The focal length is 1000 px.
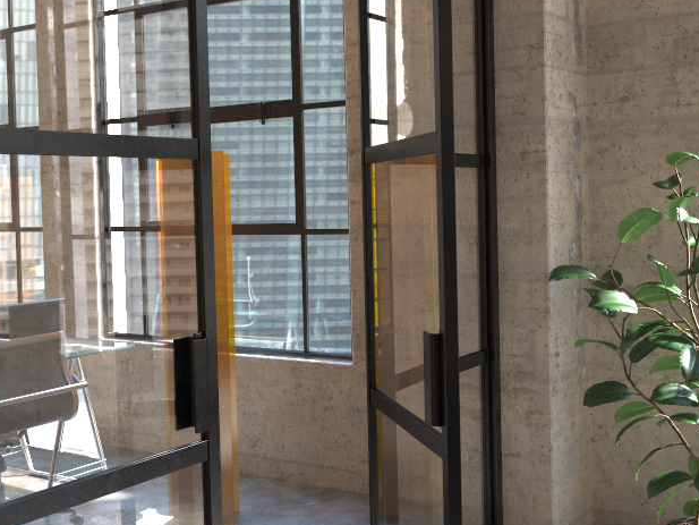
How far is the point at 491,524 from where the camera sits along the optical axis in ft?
13.1

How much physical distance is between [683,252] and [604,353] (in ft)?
1.73

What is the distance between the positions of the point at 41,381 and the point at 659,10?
116 inches

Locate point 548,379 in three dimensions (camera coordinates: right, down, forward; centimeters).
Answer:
(76, 44, 389)

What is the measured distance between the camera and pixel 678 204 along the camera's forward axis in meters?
3.41

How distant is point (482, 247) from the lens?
392 cm

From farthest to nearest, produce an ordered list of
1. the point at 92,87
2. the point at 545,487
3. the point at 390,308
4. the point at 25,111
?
the point at 545,487, the point at 390,308, the point at 92,87, the point at 25,111

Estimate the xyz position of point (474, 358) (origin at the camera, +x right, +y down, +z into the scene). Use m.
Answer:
(0.47, 0.36, 3.84)

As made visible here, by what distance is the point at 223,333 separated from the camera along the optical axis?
4291mm

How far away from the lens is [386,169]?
293cm

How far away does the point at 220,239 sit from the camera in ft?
14.0

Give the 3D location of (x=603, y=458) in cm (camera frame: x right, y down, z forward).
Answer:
(105, 81, 425)

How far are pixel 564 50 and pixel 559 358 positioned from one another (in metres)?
1.20

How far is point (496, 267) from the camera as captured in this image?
13.0 feet

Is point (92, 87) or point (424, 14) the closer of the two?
point (92, 87)

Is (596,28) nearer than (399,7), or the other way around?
(399,7)

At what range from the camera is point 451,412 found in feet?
8.02

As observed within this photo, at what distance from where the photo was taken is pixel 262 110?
512 cm

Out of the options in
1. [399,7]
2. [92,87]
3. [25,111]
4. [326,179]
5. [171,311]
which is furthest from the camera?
[326,179]

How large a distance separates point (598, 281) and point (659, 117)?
817 millimetres

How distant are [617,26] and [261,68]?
1.86 m

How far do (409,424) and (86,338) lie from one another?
0.99 metres

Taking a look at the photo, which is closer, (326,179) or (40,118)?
(40,118)
